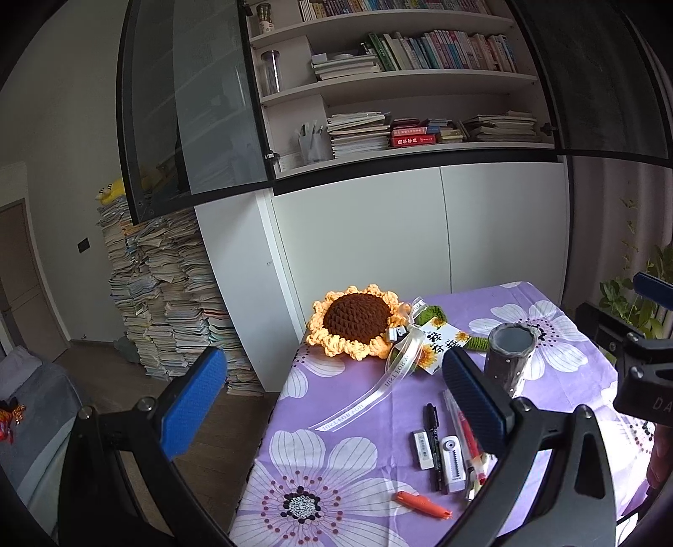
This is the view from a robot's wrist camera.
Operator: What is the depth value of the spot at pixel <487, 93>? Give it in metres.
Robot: 0.76 metres
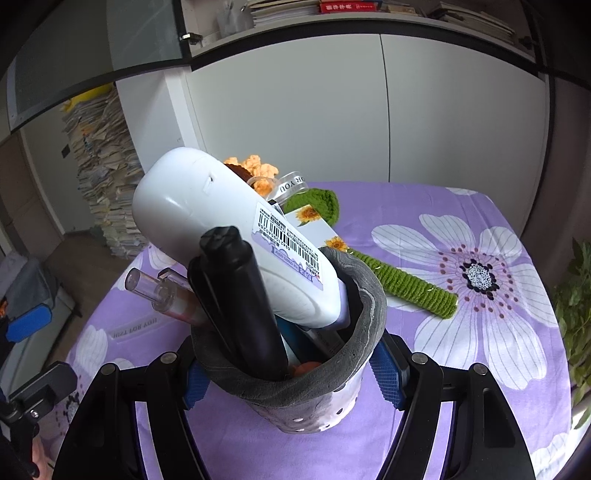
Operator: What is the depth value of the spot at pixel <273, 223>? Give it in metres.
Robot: 0.07 metres
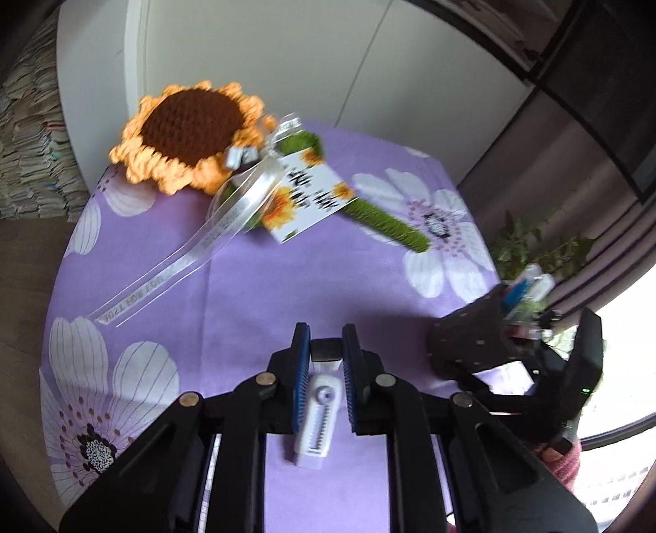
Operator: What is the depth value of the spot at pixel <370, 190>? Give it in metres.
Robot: 0.34 metres
